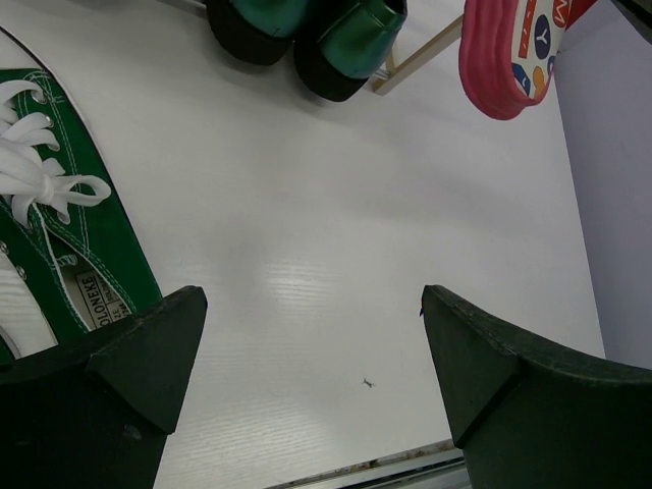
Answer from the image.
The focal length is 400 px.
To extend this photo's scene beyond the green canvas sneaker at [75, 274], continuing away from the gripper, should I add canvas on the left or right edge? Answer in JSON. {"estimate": "left"}
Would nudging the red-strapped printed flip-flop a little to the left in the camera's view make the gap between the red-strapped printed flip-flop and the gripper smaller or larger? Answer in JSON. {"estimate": "smaller"}
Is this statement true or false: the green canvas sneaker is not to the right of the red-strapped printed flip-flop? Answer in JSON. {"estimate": "true"}
